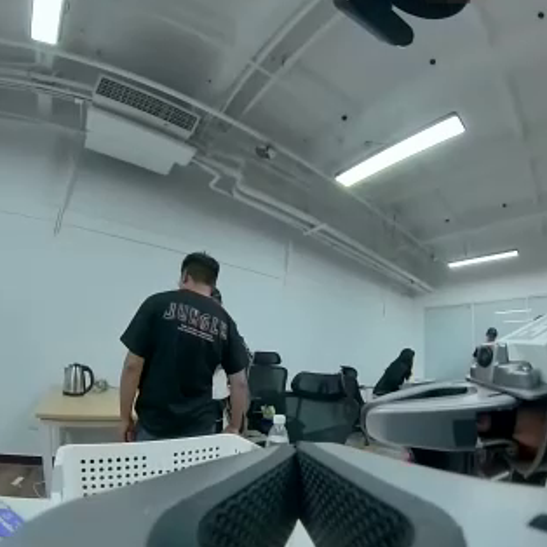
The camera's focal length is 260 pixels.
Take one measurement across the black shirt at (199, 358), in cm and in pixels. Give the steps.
Real size ≈ 47.5 cm
Edges: (142, 370), (245, 349)
Size in the image = √((245 − 142)² + (370 − 349)²) = 105 px
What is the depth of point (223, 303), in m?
2.988
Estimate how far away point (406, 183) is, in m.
3.616
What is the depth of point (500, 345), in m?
0.183
